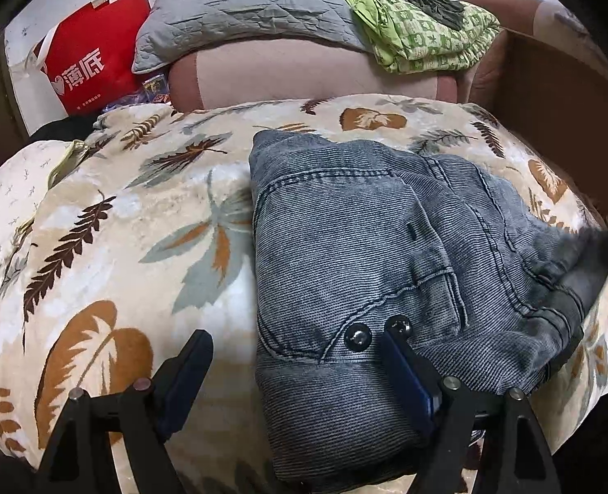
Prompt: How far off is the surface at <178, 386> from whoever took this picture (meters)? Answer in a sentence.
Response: Judging by eye, the surface at <178, 386> is 0.068 m from the camera.

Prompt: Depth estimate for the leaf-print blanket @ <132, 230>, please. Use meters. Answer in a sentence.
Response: The distance from the camera to the leaf-print blanket @ <132, 230> comes out to 0.206 m.

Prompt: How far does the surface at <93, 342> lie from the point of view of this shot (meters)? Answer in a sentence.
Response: From the lens, the surface at <93, 342> is about 0.124 m away.

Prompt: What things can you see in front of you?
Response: A folded denim garment, leaf-print bedding, a grey quilted item, a patterned cloth and a red bag.

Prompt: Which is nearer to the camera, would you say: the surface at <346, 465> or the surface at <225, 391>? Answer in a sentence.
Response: Of the surface at <346, 465> and the surface at <225, 391>, the camera is closer to the surface at <346, 465>.

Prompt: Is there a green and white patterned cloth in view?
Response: Yes, at the top right.

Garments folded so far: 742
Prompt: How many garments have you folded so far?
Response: 742 garments.

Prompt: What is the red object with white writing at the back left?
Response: It looks like a red bag with white lettering on it.

